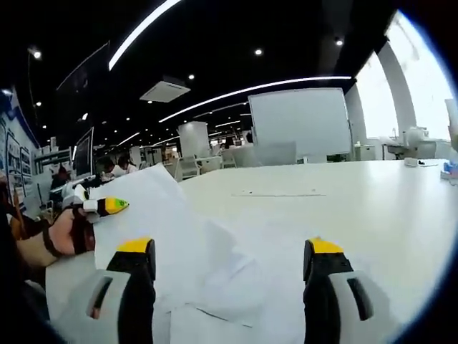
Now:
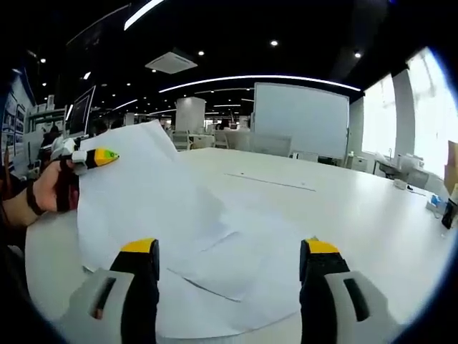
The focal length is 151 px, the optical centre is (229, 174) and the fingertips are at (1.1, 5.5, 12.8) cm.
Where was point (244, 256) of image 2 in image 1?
[255, 281]
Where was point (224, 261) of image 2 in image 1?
[235, 289]
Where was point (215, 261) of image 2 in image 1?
[226, 290]
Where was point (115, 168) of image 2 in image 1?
[126, 214]
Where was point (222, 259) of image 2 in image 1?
[233, 287]
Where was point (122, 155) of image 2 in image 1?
[130, 202]
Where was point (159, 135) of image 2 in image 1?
[162, 177]
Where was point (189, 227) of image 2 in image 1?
[198, 260]
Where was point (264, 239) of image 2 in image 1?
[275, 260]
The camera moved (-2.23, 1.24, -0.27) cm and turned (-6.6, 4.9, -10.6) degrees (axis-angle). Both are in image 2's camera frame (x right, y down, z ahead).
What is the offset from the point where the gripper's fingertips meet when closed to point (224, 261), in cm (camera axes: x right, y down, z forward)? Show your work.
In image 1: (235, 289)
Lens distortion: too large to triangulate
Depth ≈ 14.7 cm
Right of the camera ≈ -0.6 cm
Down from the camera ≈ 9.7 cm
Offset = (right, down, depth) − fingertips = (-0.6, 9.7, 14.7) − (1.1, 5.5, 12.8) = (-1.7, 4.2, 1.9) cm
Between the fingers? no
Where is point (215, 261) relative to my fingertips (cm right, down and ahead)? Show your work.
In image 1: (226, 290)
Lens distortion: too large to triangulate
Depth ≈ 14.6 cm
Right of the camera ≈ -1.5 cm
Down from the camera ≈ 9.7 cm
Offset = (right, down, depth) − fingertips = (-1.5, 9.7, 14.6) − (1.1, 5.5, 12.8) = (-2.6, 4.2, 1.8) cm
Between the fingers? no
